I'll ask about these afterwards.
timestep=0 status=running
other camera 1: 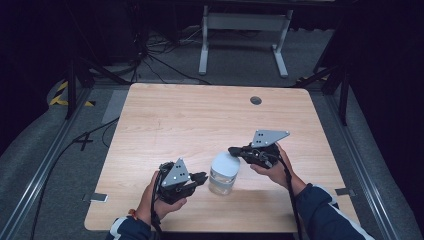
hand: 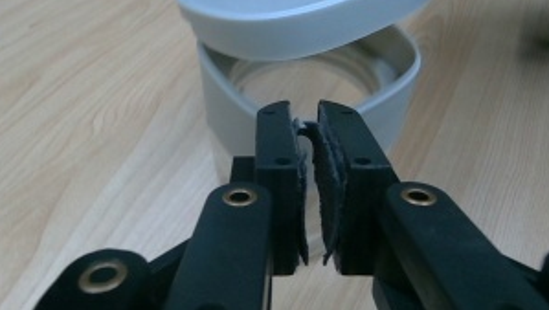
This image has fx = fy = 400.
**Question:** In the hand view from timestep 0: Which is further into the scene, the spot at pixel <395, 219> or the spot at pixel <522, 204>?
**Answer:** the spot at pixel <522, 204>

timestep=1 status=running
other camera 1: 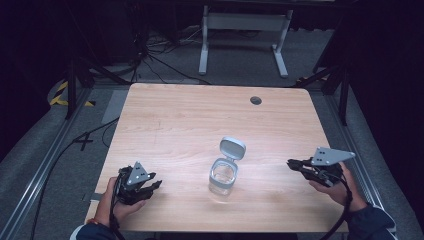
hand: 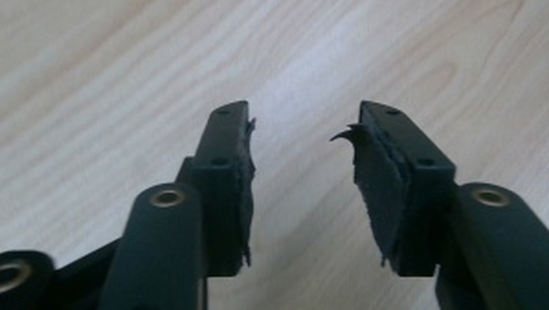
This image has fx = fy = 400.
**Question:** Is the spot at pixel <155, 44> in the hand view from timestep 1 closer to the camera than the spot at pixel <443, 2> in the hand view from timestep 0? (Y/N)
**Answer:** Y

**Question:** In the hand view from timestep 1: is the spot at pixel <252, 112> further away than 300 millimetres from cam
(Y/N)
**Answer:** N

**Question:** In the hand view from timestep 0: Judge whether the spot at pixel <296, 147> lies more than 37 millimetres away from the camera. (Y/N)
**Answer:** Y

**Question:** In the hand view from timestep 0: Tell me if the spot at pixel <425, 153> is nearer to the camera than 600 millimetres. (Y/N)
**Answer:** Y

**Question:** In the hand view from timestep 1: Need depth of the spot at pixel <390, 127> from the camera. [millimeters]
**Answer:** about 93 millimetres

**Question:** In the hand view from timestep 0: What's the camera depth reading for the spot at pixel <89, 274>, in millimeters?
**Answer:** about 61 millimetres

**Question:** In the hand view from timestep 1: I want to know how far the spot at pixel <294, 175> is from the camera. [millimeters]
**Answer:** about 146 millimetres

